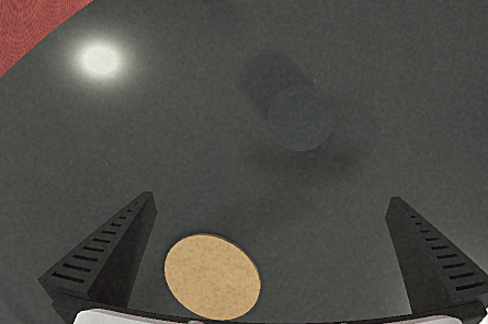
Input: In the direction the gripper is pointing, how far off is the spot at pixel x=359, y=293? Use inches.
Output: 2.0
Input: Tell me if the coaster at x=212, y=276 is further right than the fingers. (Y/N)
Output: N
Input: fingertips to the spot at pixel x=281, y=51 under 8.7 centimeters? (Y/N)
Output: N
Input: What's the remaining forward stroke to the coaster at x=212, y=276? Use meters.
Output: 0.064
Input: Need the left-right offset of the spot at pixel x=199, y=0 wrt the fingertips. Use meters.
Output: left: 0.062
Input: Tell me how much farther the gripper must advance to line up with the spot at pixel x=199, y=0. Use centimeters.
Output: 16.0
